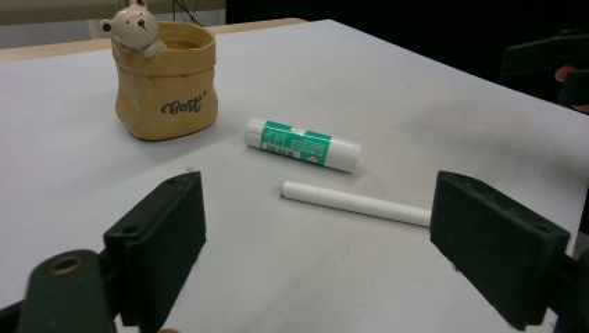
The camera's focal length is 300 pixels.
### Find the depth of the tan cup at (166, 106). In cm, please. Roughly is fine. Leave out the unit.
24

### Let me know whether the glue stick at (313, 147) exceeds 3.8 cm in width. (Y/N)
N

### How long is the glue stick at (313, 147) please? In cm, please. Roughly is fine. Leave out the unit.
10

